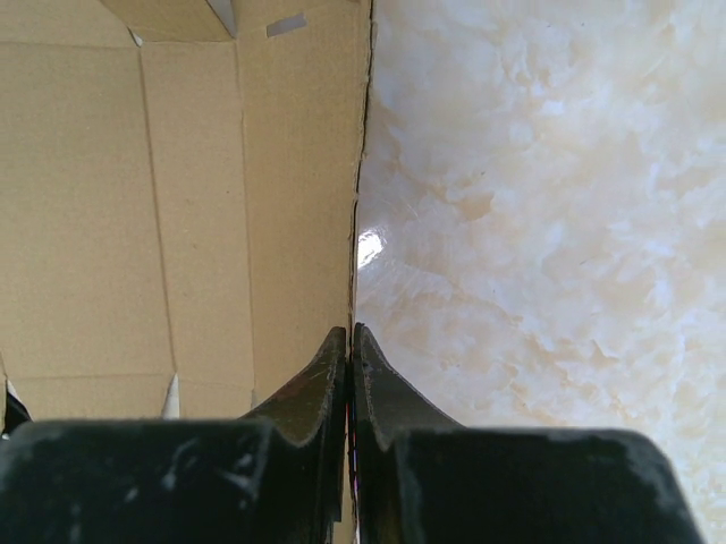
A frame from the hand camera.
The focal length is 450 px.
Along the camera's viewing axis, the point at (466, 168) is 9.5 inches out.
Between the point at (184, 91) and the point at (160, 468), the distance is 8.8 inches.
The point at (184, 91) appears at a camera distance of 8.5 inches.
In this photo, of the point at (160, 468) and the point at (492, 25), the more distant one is the point at (492, 25).
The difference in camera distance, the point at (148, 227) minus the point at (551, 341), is -1.9 inches.
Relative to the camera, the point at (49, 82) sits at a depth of 8.3 inches.
